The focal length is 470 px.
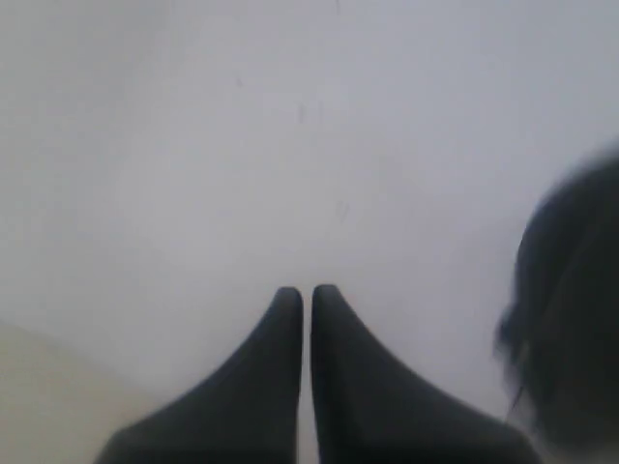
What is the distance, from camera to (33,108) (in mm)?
605

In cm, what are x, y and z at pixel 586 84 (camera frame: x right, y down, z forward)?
(37.6, -17.0, 64.8)

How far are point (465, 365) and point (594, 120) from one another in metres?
0.39

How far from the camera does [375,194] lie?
2.145 feet

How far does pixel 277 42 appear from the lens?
2.026 feet

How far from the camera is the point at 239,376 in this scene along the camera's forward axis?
3.06 inches

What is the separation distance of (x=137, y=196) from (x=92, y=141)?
0.291 feet

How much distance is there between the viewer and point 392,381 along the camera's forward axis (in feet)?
0.25

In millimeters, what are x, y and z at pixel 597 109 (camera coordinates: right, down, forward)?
(394, -137, 654)

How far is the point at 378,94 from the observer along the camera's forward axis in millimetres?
637

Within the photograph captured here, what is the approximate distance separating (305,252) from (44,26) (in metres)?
0.43

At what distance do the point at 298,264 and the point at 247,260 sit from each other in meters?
0.07

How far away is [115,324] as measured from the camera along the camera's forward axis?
2.121ft

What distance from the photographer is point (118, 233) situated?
633mm

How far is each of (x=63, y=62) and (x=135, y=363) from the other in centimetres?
40.4

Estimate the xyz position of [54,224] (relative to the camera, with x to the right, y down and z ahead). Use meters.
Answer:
(-0.329, 0.018, 0.625)

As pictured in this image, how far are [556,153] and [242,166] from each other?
0.43 meters

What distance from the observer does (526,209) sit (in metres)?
0.67
